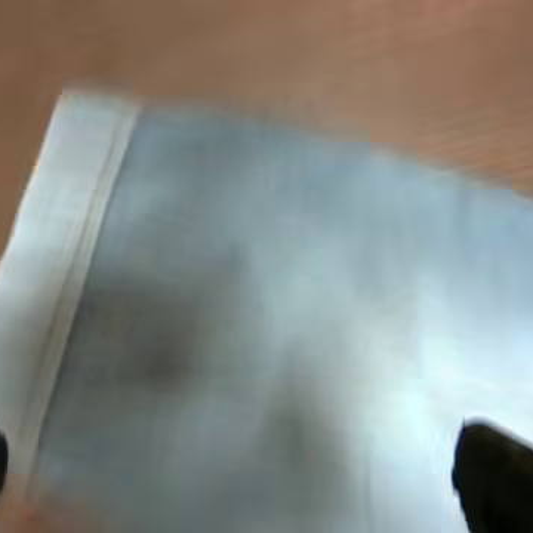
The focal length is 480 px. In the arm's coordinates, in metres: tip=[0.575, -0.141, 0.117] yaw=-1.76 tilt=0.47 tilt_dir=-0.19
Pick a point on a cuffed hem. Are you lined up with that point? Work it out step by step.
Cuffed hem: at (51, 267)
Where the gripper would land: (227, 345)
Offset right in the image ≈ -0.082 m
Offset up in the image ≈ 0.034 m
Image right, in the arm's axes = (cos(yaw), sin(yaw)) = (cos(-1.76), sin(-1.76)) = (-0.188, -0.982)
Image up, in the arm's axes = (-sin(yaw), cos(yaw)) = (0.982, -0.188)
Move = offset right × image right + offset up × image up = -0.082 × (-0.188, -0.982) + 0.034 × (0.982, -0.188) = (0.049, 0.074) m
Goal = tip + move = (0.575, -0.141) + (0.049, 0.074) = (0.624, -0.067) m
Distance to move = √(0.049² + 0.074²) = 0.089 m
Lined up (within 0.02 m)? 0.089 ≥ 0.02, so no
